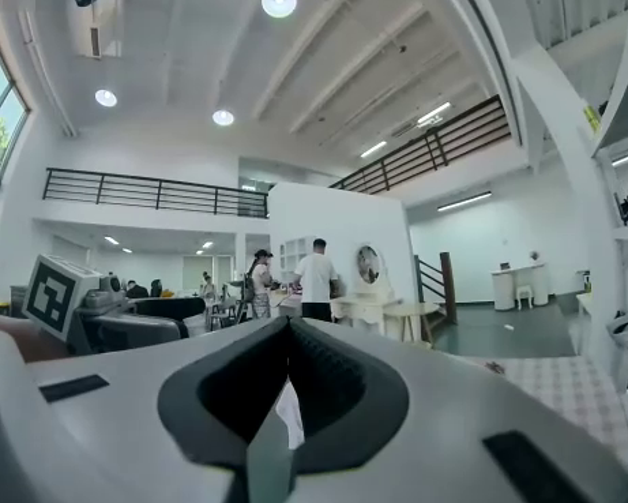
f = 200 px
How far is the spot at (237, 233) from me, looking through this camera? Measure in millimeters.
5372 mm
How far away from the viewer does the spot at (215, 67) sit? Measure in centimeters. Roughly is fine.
364 cm
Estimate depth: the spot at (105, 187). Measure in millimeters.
3456 mm
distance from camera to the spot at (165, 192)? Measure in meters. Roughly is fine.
4.39 m
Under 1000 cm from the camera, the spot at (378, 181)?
yes
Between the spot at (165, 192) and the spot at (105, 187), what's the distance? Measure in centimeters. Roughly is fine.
160 cm
